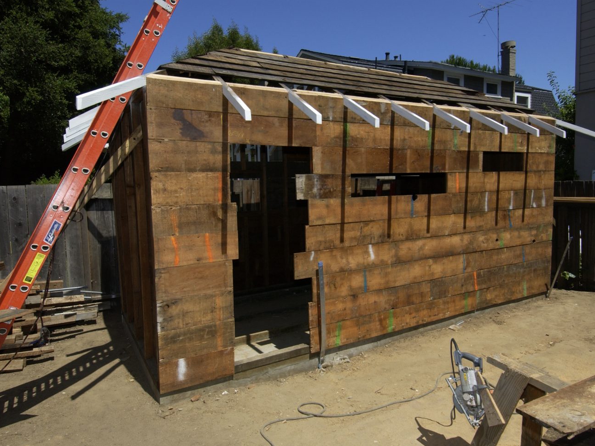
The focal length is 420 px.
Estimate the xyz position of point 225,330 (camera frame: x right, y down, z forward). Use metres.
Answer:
(-0.83, 1.26, 4.91)

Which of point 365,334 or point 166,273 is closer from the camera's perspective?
point 166,273

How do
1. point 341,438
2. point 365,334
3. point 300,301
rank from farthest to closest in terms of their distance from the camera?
1. point 300,301
2. point 365,334
3. point 341,438

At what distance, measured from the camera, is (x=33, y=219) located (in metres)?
7.92

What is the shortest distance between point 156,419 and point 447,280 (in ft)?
15.5

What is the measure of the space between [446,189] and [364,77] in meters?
2.44

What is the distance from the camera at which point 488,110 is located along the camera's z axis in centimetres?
734

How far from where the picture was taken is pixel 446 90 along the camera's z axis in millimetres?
8097

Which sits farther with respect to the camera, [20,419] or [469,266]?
[469,266]

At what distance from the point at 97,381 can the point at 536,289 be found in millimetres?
7896

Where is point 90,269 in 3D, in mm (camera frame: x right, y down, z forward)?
(-4059, 902, 8331)

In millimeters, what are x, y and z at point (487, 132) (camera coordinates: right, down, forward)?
(3290, -1567, 7071)

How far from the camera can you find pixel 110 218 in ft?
28.4

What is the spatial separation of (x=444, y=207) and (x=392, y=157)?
1352 millimetres

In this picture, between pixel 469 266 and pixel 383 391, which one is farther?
pixel 469 266

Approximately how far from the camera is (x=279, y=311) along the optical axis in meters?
7.77

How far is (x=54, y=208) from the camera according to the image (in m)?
4.68

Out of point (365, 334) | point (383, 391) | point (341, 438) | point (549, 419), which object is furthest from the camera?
point (365, 334)

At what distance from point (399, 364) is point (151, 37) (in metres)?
5.32

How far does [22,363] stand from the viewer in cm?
594

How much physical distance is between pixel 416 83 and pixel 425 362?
5118 mm

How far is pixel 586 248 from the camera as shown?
29.9 feet

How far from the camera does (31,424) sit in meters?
4.54
